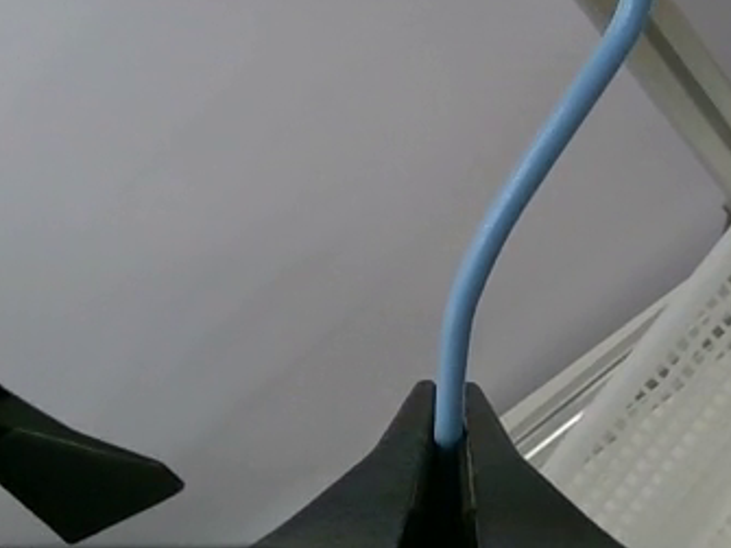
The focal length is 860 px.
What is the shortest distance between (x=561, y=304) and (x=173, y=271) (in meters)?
0.31

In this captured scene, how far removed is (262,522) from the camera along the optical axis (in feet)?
2.68

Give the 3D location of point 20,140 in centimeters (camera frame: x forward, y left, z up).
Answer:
(59.4, 22.7, 8.8)

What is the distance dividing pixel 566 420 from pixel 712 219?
201 millimetres

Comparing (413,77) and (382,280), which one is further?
(382,280)

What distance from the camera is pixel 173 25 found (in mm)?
558

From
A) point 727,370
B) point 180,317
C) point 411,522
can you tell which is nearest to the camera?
point 411,522

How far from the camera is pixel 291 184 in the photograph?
624 millimetres

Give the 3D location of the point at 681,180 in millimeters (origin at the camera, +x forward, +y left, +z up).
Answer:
(639, -244, 73)

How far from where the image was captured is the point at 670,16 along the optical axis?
18.84 inches

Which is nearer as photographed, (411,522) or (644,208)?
(411,522)

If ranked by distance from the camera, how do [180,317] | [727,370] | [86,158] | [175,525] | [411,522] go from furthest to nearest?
[175,525]
[180,317]
[86,158]
[727,370]
[411,522]

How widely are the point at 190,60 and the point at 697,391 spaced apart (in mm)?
391

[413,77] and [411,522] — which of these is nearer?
[411,522]

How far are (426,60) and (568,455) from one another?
277 millimetres

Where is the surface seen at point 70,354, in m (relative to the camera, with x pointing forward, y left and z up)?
(0.693, 0.228, -0.064)

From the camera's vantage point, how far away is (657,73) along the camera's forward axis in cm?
49.7

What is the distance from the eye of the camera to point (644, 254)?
674 mm

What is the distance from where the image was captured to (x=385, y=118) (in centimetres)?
60.0

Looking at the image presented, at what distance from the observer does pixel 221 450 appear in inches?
29.97

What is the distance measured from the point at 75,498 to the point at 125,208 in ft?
1.10

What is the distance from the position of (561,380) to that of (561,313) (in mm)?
58

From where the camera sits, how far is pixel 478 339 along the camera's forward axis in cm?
71.1
